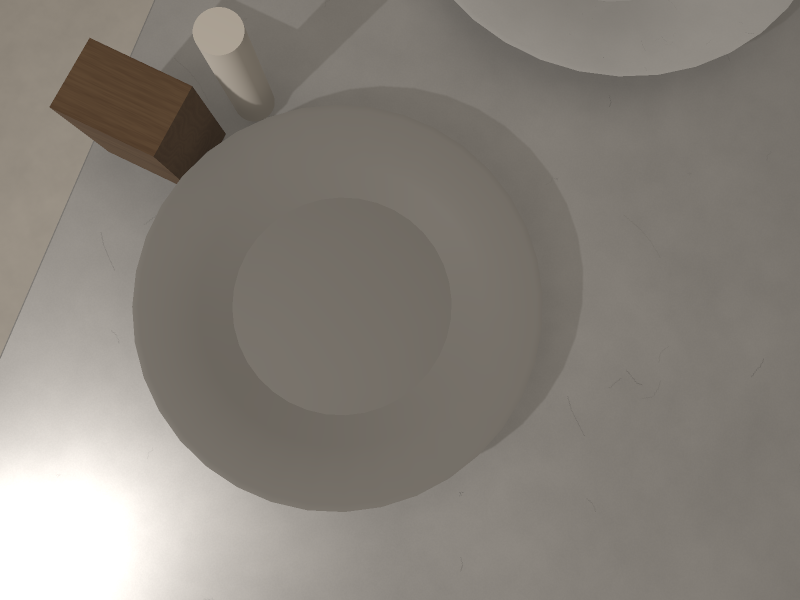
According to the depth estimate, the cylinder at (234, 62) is 252mm from the camera.
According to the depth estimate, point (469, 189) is 293mm from the camera.
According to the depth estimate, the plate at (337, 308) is 298mm from the camera.
